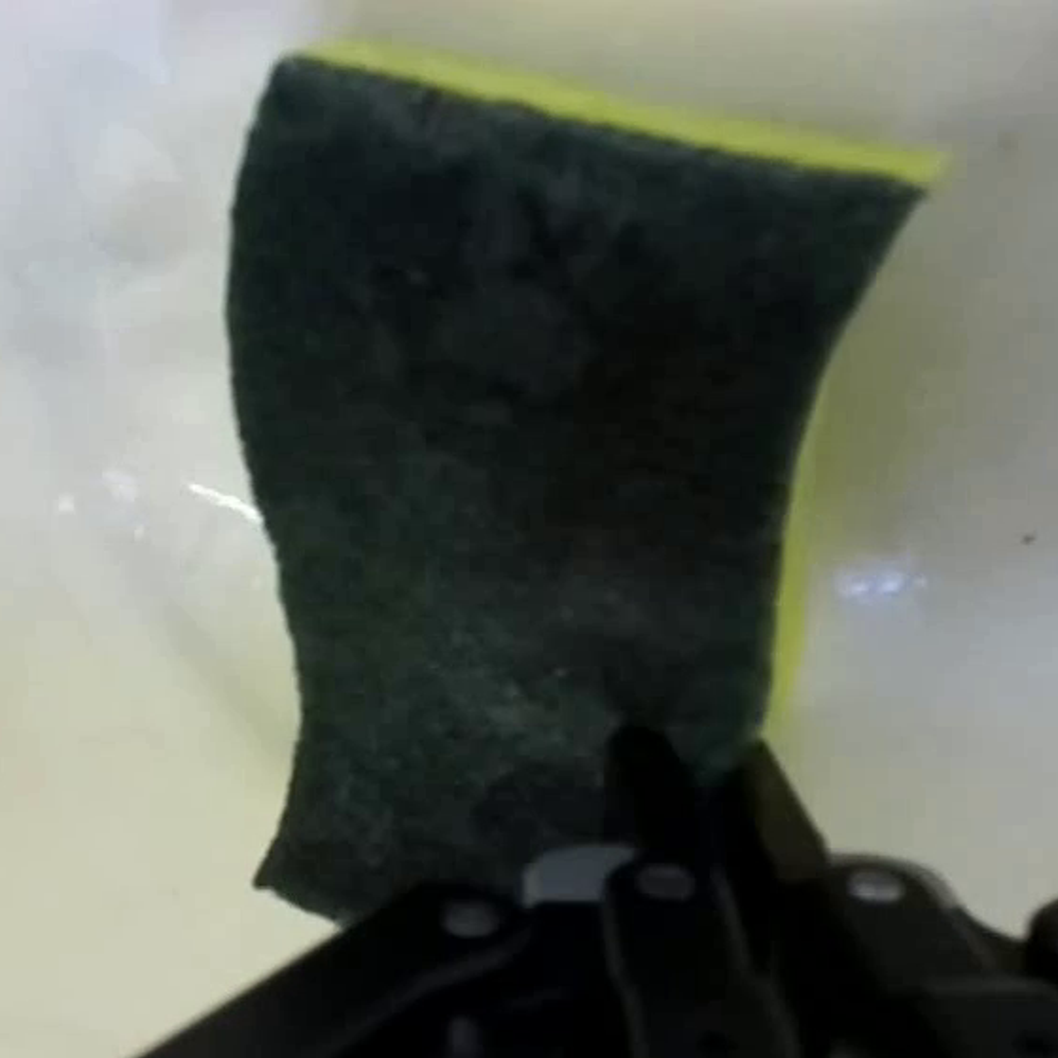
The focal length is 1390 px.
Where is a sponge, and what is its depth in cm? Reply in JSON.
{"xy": [551, 271], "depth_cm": 13.9}
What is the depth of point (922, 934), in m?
0.119
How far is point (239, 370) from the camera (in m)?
0.157
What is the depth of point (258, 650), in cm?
20.9
